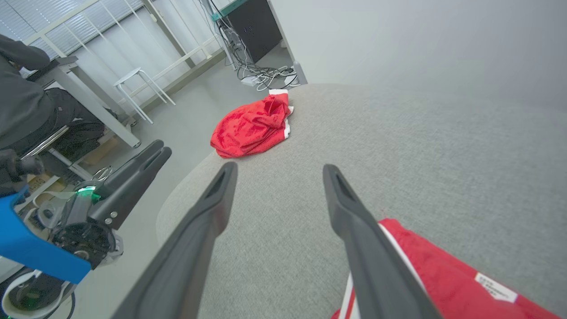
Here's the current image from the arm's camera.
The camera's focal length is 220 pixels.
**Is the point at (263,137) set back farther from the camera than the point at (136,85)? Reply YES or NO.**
NO

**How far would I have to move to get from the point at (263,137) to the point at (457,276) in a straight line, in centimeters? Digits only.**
32.5

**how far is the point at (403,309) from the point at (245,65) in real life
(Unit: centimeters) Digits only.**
228.7

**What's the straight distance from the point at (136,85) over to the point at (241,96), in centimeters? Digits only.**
166.9

